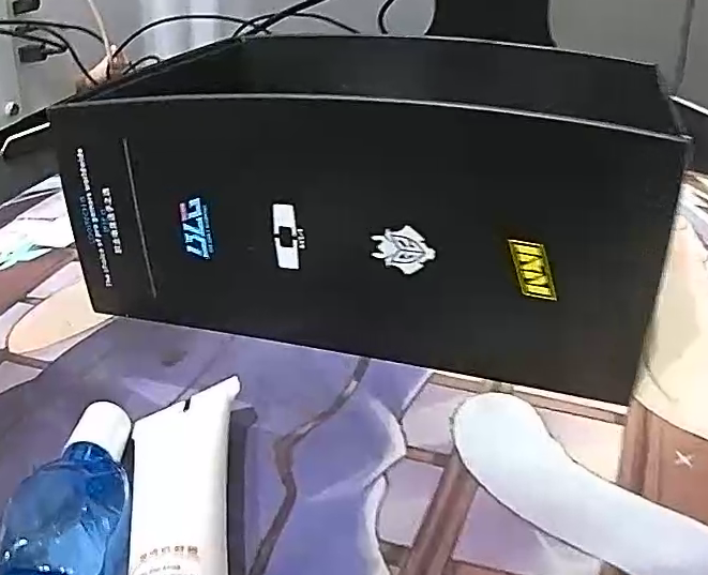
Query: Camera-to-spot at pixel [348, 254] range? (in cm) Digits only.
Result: 16.9
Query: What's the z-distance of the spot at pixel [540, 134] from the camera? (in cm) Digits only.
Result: 13.7
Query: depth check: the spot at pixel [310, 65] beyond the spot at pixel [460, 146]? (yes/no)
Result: yes
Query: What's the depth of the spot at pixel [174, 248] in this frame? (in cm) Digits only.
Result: 18.8
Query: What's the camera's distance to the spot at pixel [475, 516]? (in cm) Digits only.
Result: 13.1
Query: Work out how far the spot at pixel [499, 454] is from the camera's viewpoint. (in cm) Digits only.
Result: 14.7
